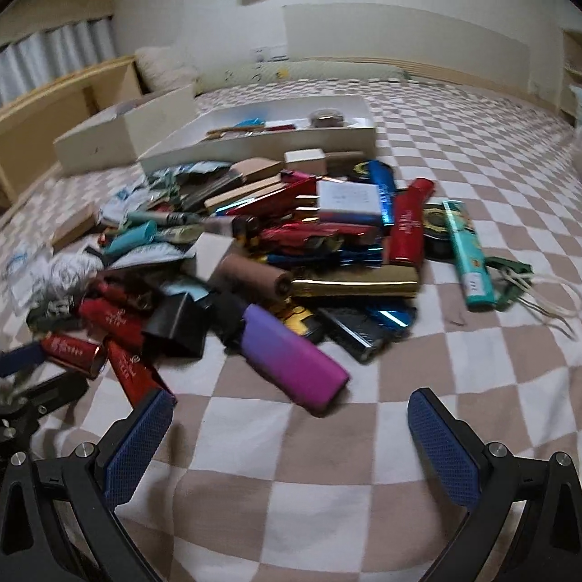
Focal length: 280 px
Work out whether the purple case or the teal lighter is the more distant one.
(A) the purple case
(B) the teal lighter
B
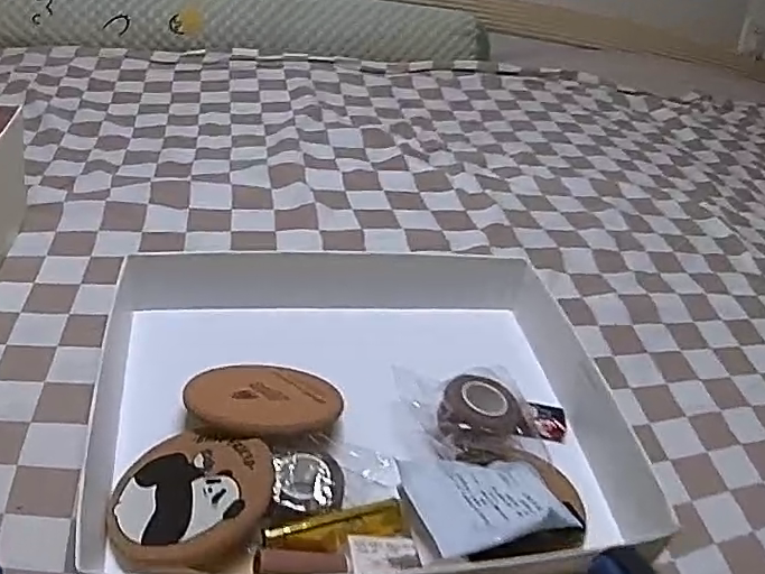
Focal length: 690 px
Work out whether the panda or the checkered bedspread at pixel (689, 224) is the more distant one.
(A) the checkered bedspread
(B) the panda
A
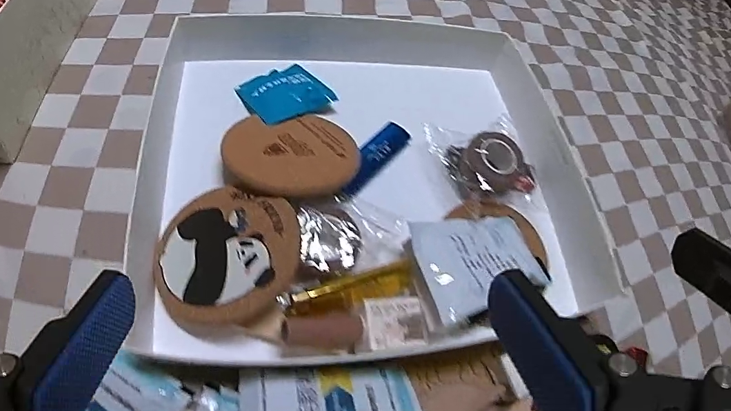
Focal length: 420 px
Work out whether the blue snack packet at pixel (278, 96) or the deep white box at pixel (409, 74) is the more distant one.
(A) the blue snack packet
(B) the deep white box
B
